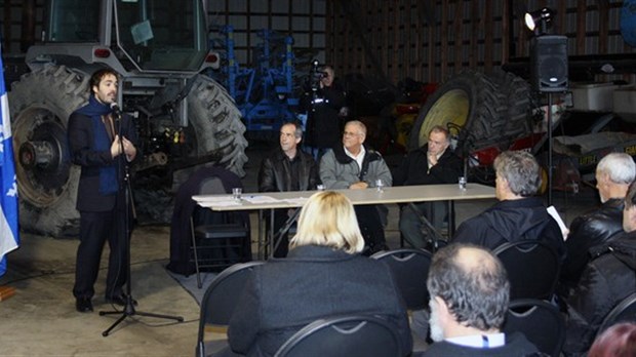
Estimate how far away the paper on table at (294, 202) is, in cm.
579.7
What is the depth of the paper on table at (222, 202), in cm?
567.6
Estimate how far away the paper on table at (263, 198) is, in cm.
588.3
